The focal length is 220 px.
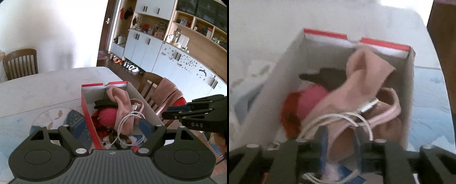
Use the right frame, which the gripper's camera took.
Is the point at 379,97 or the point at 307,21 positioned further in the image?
the point at 307,21

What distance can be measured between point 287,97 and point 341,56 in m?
0.14

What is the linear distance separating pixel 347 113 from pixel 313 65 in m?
0.21

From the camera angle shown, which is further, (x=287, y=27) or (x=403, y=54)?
(x=287, y=27)

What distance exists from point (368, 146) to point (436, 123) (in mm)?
365

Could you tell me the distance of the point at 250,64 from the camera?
0.51 m

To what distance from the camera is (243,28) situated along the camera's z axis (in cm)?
60.3

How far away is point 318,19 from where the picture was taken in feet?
2.06

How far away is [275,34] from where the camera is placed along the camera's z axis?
583mm

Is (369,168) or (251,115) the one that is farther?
(251,115)

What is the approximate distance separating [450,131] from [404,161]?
0.38m

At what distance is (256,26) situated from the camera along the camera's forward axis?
0.61 m

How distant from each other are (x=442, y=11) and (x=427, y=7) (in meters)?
0.96

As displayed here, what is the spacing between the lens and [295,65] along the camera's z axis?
0.41 m

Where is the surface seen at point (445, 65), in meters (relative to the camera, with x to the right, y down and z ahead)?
(0.793, -0.201, 1.595)

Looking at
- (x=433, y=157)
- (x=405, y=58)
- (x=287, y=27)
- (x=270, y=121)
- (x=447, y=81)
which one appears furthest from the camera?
(x=447, y=81)

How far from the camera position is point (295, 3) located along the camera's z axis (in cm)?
69.2

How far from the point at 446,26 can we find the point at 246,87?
204.0 centimetres

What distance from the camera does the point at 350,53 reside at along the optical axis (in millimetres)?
431

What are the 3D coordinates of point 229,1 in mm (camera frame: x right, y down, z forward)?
(-426, -339, 720)

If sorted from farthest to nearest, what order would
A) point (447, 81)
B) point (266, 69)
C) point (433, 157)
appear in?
1. point (447, 81)
2. point (266, 69)
3. point (433, 157)

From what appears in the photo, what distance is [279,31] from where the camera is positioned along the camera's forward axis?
591 mm

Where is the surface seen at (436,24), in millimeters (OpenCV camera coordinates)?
(906, -640, 1958)
